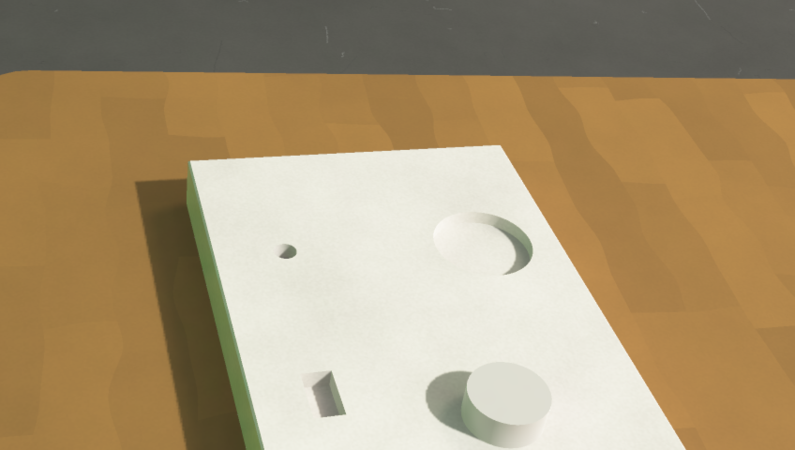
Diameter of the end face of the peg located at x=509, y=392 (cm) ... 1.8
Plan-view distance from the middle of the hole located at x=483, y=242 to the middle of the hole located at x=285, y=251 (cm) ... 5.0
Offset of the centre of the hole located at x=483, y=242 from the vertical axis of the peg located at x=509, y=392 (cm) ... 5.8
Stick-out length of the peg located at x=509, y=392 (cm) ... 0.7
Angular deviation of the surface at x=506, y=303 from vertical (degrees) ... 90
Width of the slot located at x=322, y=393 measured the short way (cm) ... 0.7
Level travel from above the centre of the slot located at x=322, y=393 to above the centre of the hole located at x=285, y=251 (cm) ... 4.7
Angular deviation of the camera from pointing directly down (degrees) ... 53
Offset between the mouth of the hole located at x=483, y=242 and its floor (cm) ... 0.3
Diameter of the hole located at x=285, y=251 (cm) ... 0.6
